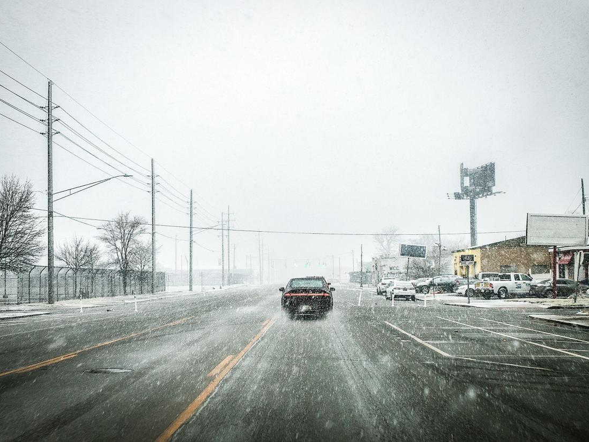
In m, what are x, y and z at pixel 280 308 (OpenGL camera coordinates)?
(-0.74, -4.55, -24.01)

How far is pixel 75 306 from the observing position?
1204 inches

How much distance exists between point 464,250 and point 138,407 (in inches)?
2349

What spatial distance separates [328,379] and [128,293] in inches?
1977

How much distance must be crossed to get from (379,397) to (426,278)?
46608mm

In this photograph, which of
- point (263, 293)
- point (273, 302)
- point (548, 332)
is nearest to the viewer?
point (548, 332)

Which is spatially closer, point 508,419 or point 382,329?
point 508,419

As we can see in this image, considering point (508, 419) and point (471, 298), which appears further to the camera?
point (471, 298)

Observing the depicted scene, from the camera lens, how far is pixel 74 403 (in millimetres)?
6086

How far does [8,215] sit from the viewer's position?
32.5 meters

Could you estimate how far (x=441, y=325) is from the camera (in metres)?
16.3

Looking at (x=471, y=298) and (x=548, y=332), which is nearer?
(x=548, y=332)

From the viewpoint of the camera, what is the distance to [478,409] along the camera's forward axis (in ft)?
18.9

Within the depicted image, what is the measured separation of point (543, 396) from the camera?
254 inches

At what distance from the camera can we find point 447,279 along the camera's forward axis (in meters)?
47.5

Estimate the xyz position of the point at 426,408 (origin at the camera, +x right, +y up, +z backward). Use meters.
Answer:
(1.66, -2.35, -5.79)

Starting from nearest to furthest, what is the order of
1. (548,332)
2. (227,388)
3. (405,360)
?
(227,388) → (405,360) → (548,332)

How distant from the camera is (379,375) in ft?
25.2

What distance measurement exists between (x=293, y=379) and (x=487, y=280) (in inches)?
1222

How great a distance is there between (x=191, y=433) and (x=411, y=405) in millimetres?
2791

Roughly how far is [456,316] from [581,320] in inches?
187

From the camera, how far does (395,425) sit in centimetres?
512

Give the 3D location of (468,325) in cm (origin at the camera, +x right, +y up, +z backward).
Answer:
(620, -372, -1643)
